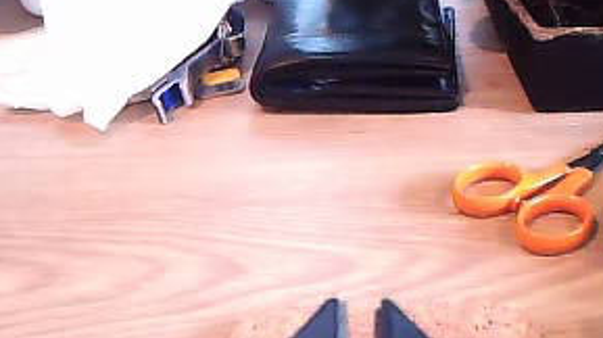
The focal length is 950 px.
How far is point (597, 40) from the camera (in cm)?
39.6
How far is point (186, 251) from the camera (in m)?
0.348
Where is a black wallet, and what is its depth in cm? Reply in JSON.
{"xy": [343, 49], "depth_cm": 42.6}
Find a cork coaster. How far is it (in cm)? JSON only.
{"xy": [483, 336], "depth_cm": 29.7}
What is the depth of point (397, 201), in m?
0.370
